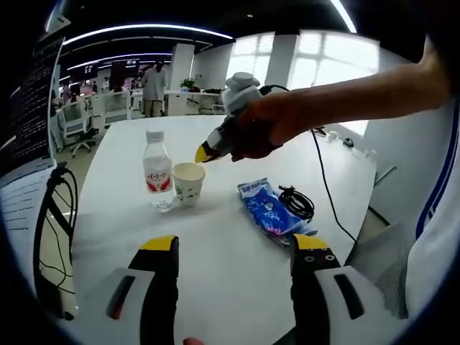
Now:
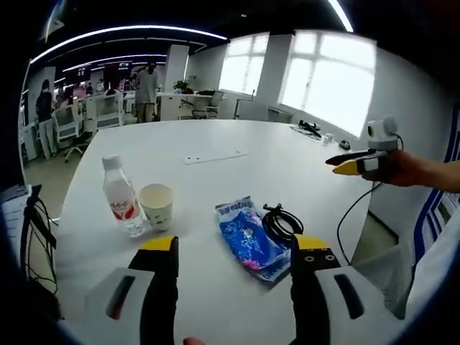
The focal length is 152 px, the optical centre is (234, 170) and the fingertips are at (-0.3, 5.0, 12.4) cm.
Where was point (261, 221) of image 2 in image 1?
[278, 199]
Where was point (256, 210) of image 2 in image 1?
[273, 190]
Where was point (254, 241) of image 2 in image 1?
[274, 213]
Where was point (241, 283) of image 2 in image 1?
[264, 249]
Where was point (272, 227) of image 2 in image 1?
[287, 204]
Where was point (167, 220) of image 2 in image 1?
[197, 195]
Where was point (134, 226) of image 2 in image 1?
[163, 202]
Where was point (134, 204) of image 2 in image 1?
[171, 176]
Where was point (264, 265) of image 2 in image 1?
[285, 231]
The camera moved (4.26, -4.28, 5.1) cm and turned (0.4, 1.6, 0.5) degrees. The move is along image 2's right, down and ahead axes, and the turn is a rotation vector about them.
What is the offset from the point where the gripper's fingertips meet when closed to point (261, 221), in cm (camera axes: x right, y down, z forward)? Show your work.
In image 1: (278, 199)
Lens distortion: too large to triangulate
Depth ≈ 34.2 cm
Right of the camera ≈ 6.5 cm
Down from the camera ≈ 12.0 cm
From the fingertips = (right, down, depth) − fingertips = (6.5, 12.0, 34.2) − (-0.3, 5.0, 12.4) = (6.8, 7.0, 21.8) cm
Between the fingers? no
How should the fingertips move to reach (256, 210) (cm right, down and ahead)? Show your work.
In image 1: (273, 190)
Lens distortion: too large to triangulate
Depth ≈ 36.8 cm
Right of the camera ≈ 5.4 cm
Down from the camera ≈ 10.0 cm
From the fingertips = (right, down, depth) − fingertips = (5.4, 10.0, 36.8) − (-0.3, 5.0, 12.4) = (5.7, 5.0, 24.4) cm
Between the fingers? no
